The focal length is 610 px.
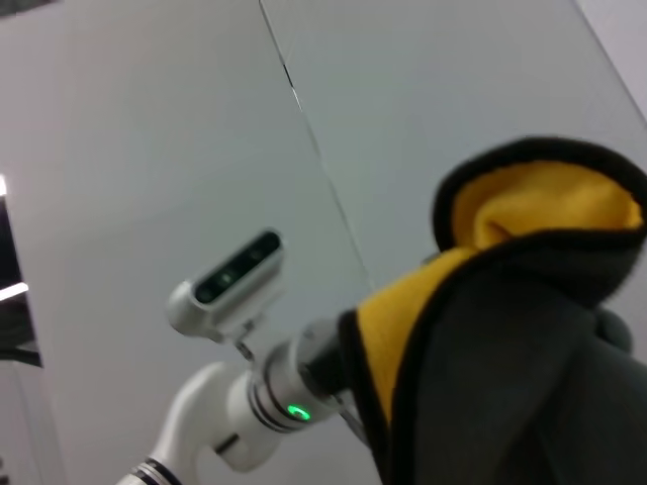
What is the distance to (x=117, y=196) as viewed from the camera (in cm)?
70.2

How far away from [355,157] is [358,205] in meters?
0.061

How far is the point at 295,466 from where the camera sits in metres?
0.603

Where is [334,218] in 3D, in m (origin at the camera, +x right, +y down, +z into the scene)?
(0.004, -0.028, 0.687)

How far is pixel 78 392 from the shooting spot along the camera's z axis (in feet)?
2.059

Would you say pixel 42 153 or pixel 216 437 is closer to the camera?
pixel 216 437

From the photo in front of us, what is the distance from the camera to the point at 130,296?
65.8 centimetres

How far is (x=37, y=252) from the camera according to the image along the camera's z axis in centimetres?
68.5

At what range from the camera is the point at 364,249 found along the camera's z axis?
0.676 meters

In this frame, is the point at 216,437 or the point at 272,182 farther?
the point at 272,182

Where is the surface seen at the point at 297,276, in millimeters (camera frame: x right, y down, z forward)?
(-36, 35, 666)

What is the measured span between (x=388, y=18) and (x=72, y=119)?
1.325 ft

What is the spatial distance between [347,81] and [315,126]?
0.071m

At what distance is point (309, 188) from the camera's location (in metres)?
0.699

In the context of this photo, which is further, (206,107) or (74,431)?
(206,107)

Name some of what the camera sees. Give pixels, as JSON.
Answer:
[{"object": "towel", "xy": [505, 334]}]

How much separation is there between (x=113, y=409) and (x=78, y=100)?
0.374 metres

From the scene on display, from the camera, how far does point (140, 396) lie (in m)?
0.621
